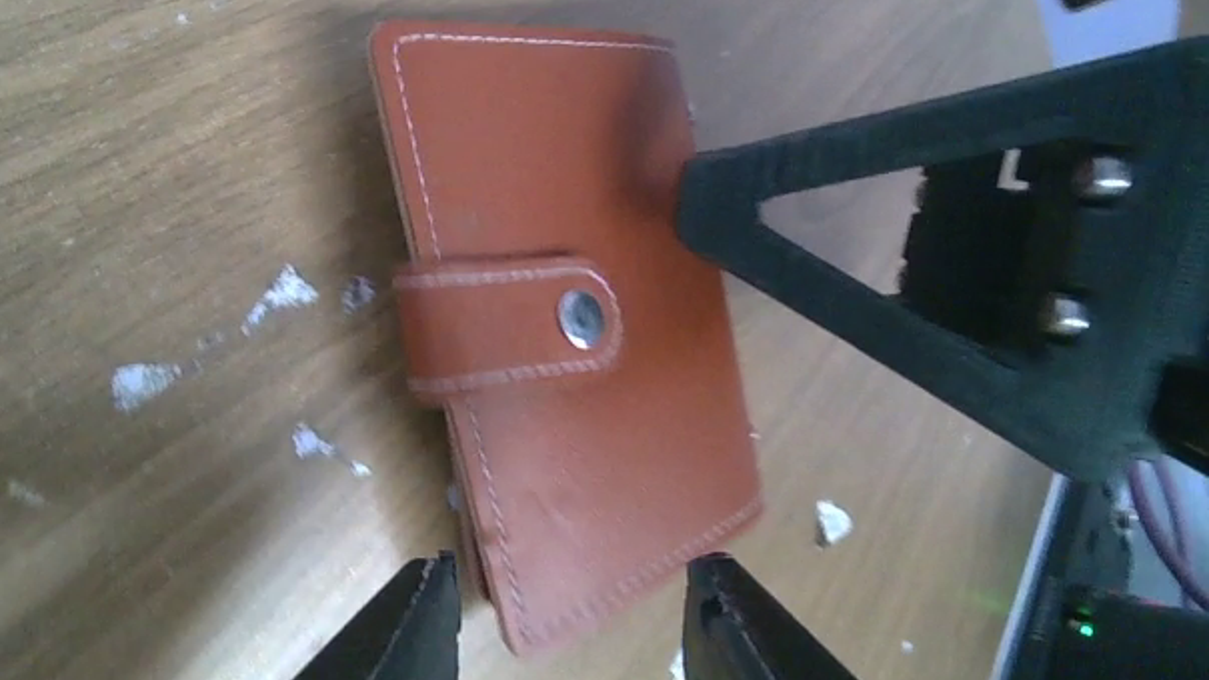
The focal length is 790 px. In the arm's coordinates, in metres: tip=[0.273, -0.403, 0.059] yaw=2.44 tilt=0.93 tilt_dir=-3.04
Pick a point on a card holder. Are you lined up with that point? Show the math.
Card holder: at (571, 335)
Where the gripper would land if it went straight down: (384, 570)
Gap right in the picture ≈ 0.022 m
Gap up in the picture ≈ 0.038 m
Picture right, in the arm's axes = (cos(yaw), sin(yaw)) = (cos(2.44), sin(2.44)) = (-0.764, 0.645)
Picture up, in the arm's axes = (-sin(yaw), cos(yaw)) = (-0.645, -0.764)
Move = gap right × picture right + gap up × picture up = 0.022 × (-0.764, 0.645) + 0.038 × (-0.645, -0.764) = (-0.041, -0.015) m
New position = tip + move = (0.273, -0.403) + (-0.041, -0.015) = (0.232, -0.418) m
Length of the move = √((-0.041)² + (-0.015)²) = 0.044 m
Lined up (within 0.02 m)? 0.044 ≥ 0.02, so no
